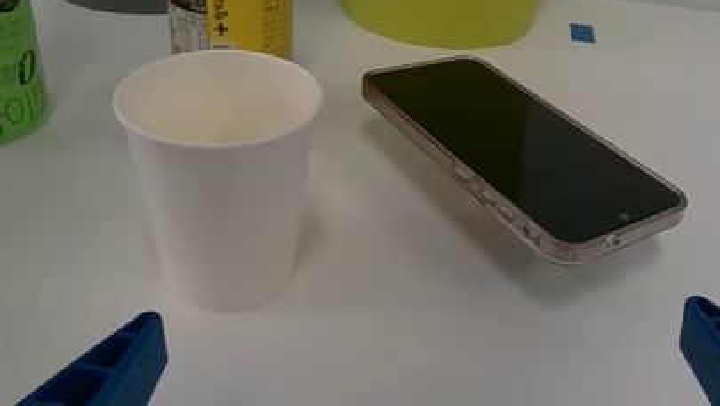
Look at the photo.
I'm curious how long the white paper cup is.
3.9 inches

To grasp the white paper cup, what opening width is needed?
2.3 inches

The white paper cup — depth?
8.8 inches

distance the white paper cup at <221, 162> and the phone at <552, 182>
5.7 inches

